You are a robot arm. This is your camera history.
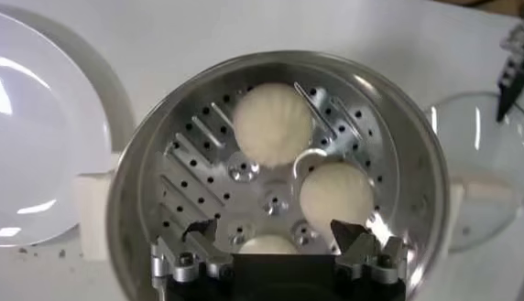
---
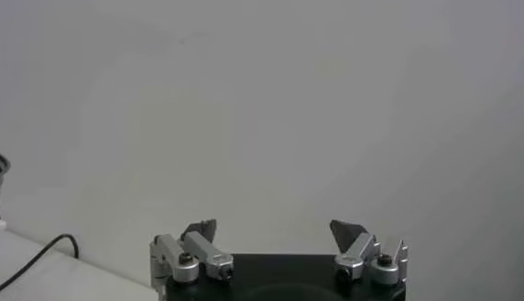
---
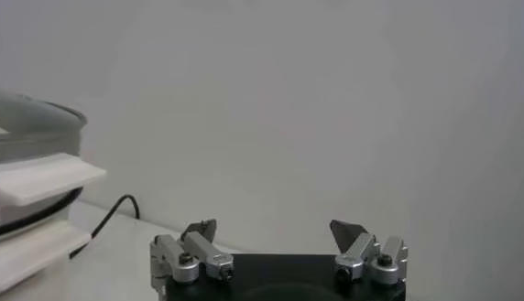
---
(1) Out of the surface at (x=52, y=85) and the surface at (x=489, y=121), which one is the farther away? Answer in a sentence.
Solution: Depth comparison of the surface at (x=52, y=85) and the surface at (x=489, y=121): the farther is the surface at (x=52, y=85).
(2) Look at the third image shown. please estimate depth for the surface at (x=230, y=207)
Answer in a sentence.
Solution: Looking through the camera, the surface at (x=230, y=207) is about 55.3 centimeters away.
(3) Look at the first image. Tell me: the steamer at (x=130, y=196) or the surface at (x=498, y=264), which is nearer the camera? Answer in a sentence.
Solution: Of the steamer at (x=130, y=196) and the surface at (x=498, y=264), the camera is closer to the steamer at (x=130, y=196).
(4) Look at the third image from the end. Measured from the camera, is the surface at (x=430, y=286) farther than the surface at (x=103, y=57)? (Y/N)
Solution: Y
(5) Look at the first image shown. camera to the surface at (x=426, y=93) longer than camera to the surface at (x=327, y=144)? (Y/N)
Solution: Y
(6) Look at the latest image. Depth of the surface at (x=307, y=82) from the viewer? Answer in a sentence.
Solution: Relative to the camera, the surface at (x=307, y=82) sits at a depth of 49.4 centimeters.
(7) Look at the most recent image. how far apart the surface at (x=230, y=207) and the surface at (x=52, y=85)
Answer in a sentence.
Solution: The surface at (x=52, y=85) lies at a distance from the surface at (x=230, y=207) of about 44.4 centimeters.
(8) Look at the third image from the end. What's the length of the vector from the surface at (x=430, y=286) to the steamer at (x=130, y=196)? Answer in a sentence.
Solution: As the crow flies, the surface at (x=430, y=286) to the steamer at (x=130, y=196) is 58.6 centimeters.
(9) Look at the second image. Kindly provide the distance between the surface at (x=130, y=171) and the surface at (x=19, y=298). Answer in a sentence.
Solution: From the surface at (x=130, y=171) to the surface at (x=19, y=298) it is 25.3 centimeters.
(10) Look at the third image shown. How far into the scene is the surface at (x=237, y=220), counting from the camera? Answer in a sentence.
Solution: From the lens, the surface at (x=237, y=220) is about 55.2 centimeters away.
